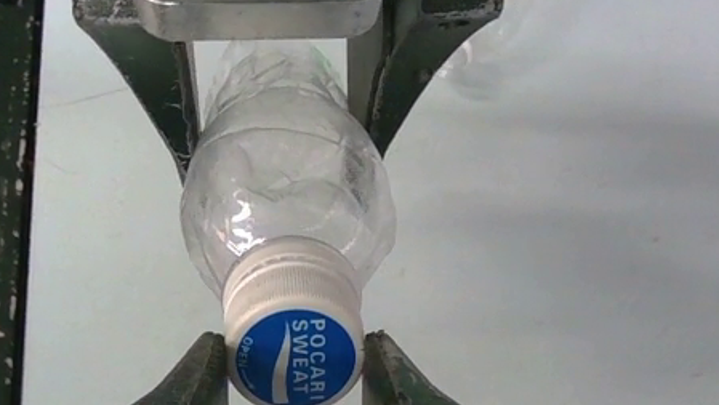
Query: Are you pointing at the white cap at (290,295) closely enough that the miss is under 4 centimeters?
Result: Yes.
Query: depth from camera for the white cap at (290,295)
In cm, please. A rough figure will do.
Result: 14
